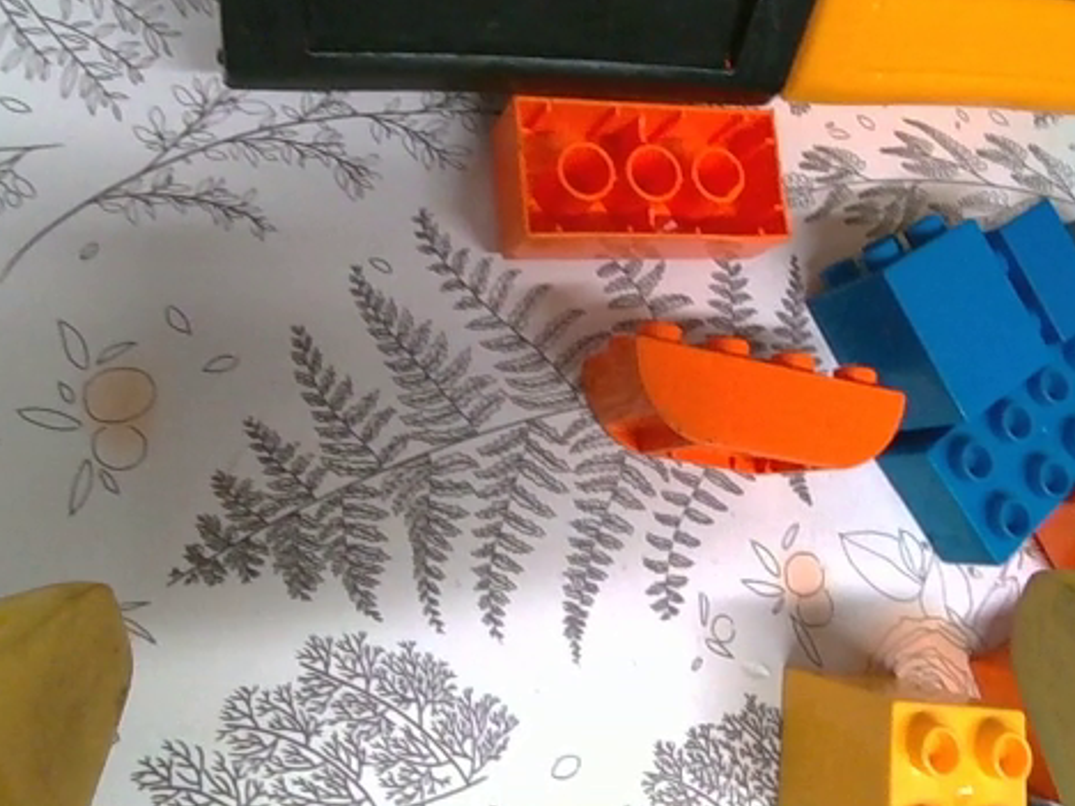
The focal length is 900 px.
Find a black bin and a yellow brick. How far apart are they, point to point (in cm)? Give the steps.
Black bin: pixel (527, 1), depth ≈ 17.6 cm
Yellow brick: pixel (890, 761), depth ≈ 16.9 cm
Difference in the image plane ≈ 16.2 cm
Depth difference = 17.6 − 16.9 = 0.7 cm
Total distance = √(difference in the image plane² + depth difference²) = √(16.2² + 0.7²) = 16.2 cm
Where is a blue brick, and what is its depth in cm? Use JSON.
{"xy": [981, 483], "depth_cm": 20.8}
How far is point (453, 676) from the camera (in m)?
0.182
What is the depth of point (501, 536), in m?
0.191
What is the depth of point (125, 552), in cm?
16.8
